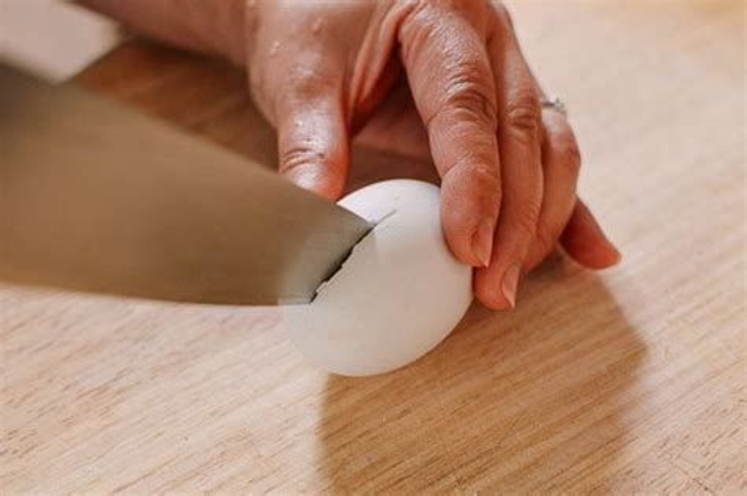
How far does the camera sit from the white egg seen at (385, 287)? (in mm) 319mm
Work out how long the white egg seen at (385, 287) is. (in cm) 5.2cm
